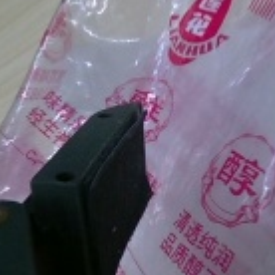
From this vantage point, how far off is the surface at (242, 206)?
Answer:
about 87mm
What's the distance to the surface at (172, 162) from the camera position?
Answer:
about 107mm
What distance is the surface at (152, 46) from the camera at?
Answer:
about 131mm
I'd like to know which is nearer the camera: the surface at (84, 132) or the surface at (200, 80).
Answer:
the surface at (84, 132)
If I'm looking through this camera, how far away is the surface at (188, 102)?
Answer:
about 115mm
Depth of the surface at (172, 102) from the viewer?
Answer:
about 121mm
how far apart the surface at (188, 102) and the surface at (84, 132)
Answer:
about 35mm
